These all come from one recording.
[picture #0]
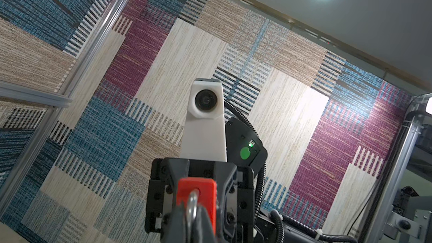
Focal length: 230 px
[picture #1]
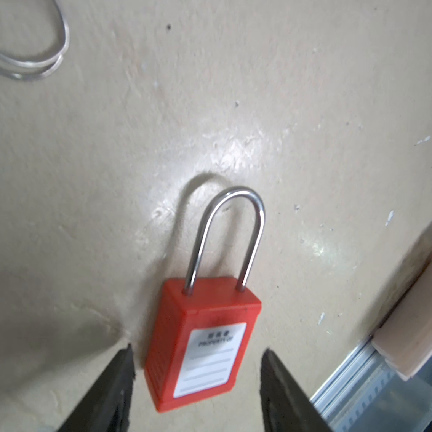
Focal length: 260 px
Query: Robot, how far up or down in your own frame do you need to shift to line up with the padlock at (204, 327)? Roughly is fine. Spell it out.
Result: one centimetre up
